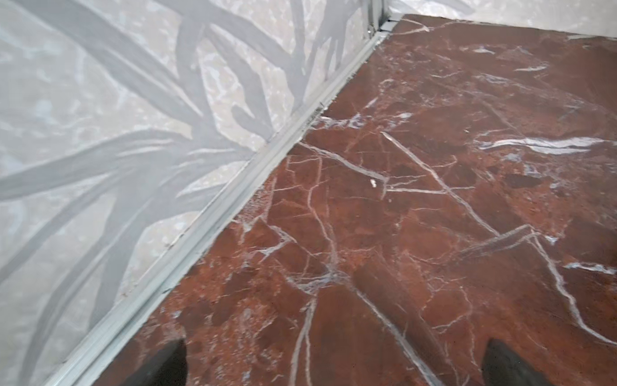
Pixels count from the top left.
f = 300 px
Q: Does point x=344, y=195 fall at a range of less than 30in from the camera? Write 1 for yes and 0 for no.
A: 1
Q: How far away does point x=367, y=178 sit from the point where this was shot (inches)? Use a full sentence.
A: Point x=367, y=178 is at a depth of 10.6in.
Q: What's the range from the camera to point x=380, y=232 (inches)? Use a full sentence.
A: Point x=380, y=232 sits 9.3in from the camera.
